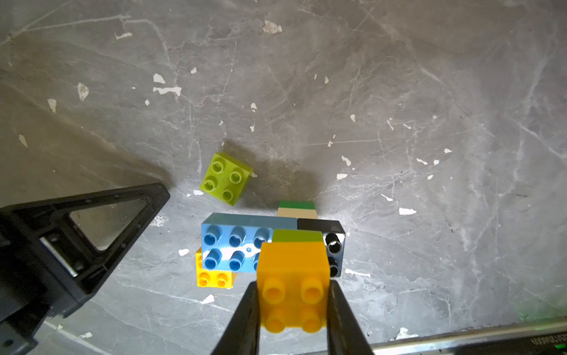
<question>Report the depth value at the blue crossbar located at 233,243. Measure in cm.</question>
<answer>I'd say 13.4 cm.</answer>
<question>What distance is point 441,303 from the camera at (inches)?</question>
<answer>I'd say 8.2 in.</answer>
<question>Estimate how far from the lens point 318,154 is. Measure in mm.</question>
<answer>The depth is 181 mm.</answer>
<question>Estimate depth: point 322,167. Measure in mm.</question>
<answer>Approximately 183 mm.</answer>
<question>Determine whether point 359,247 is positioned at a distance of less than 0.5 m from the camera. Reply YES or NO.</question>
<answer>YES</answer>
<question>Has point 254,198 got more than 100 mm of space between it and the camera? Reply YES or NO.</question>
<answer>YES</answer>
